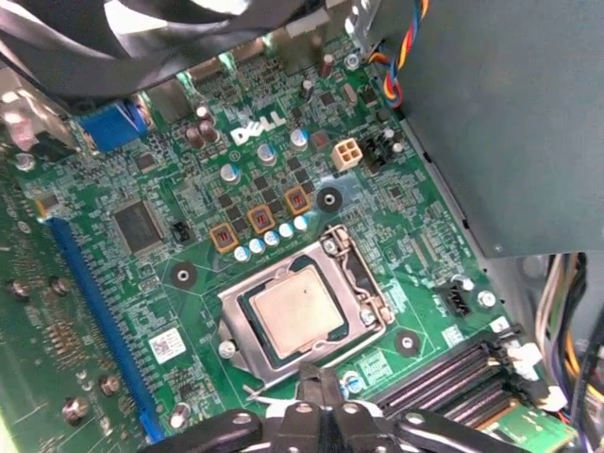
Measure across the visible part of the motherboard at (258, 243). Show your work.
Actual size ≈ 17.8 cm
Endpoints: (9, 291), (448, 208)
Size in pixels = √((448 - 9)² + (291 - 208)²) = 447 px
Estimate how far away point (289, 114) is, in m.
0.181
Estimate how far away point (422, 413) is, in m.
0.092
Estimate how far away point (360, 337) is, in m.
0.168
